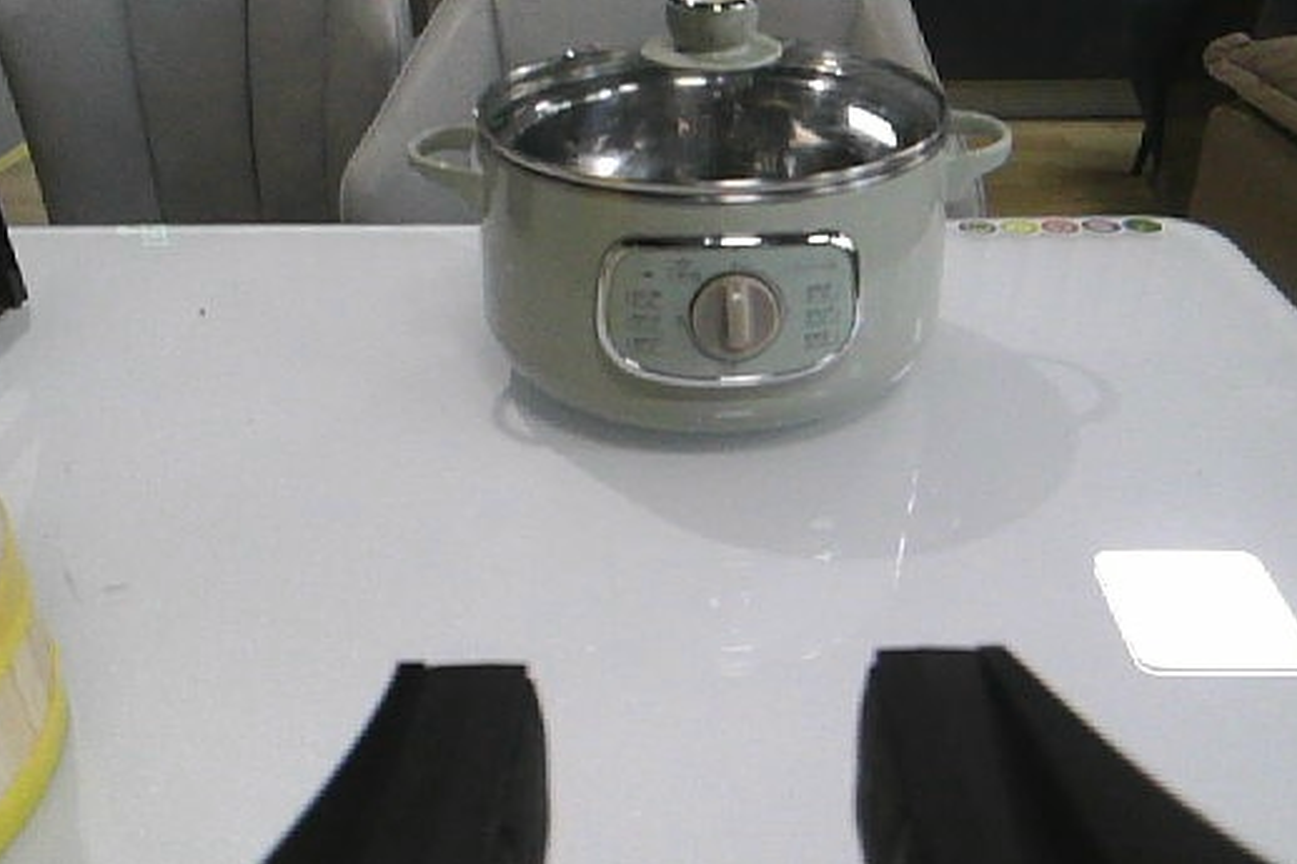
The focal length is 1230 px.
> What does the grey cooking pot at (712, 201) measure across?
0.251 metres
